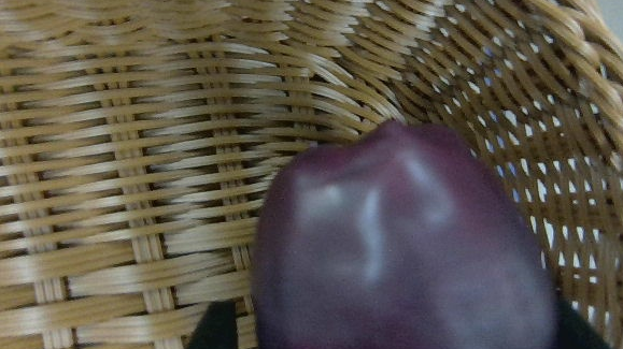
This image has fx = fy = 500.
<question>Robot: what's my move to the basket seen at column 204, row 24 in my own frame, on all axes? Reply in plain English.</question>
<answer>5.9 cm to the left, 9.4 cm up and 1.5 cm forward, relative to the hand.</answer>
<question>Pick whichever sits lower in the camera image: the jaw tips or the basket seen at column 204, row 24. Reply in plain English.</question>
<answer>In the camera image, the jaw tips appear lower than the basket seen at column 204, row 24.</answer>
